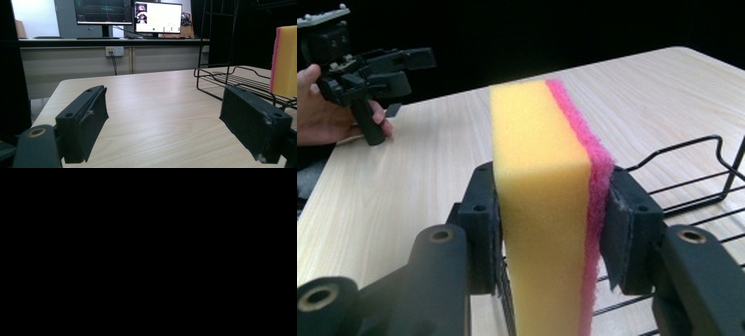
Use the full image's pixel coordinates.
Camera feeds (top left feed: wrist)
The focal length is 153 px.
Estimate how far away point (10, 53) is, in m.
0.863
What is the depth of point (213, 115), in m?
0.274
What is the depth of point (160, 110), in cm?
28.7
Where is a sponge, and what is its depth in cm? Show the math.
Location: (285, 63)
Endpoints: (282, 27), (282, 96)
Span in pixels = 96 − 27 = 69 px
Physical span ≈ 11.5 cm
Depth = focal length × physical span / span in pixels = 153 × 11.5 / 69 = 25.5 cm
